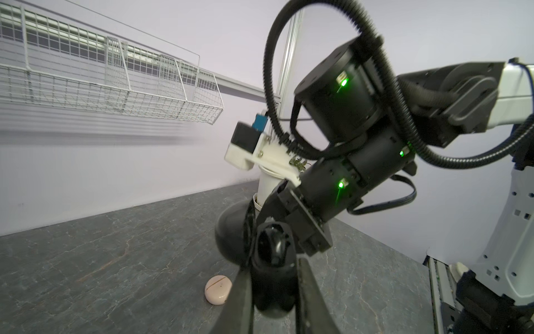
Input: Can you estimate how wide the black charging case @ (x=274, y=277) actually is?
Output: ~1.9 cm
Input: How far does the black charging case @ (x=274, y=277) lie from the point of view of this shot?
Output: ~7.3 cm
